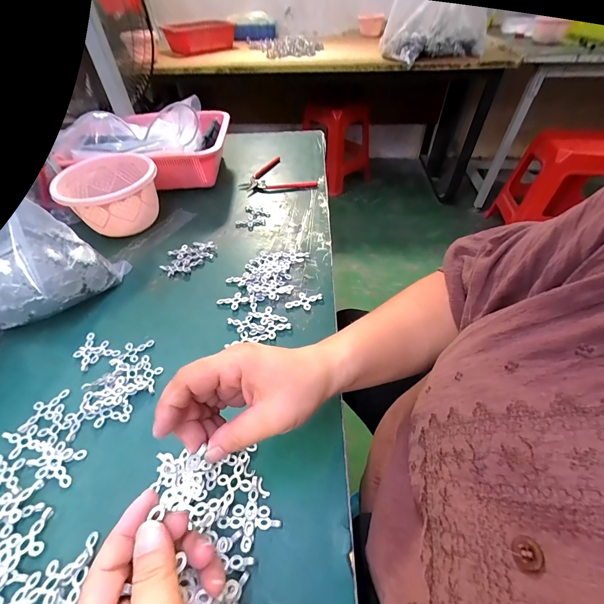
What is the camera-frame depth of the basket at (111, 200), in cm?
50.1
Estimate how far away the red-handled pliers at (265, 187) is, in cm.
62.1
